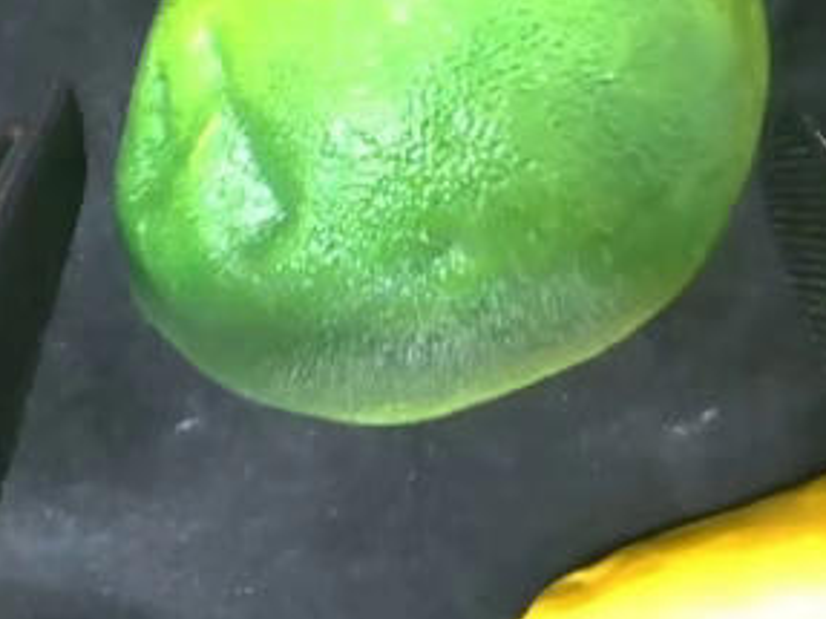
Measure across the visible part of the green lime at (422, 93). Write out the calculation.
True span ≈ 6.1 cm
Opposite edges: (133, 93), (767, 93)
Span in the image = 767 - 133 = 634 px
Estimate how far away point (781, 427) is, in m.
0.16
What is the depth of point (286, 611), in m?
0.20
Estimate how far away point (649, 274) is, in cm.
8.7
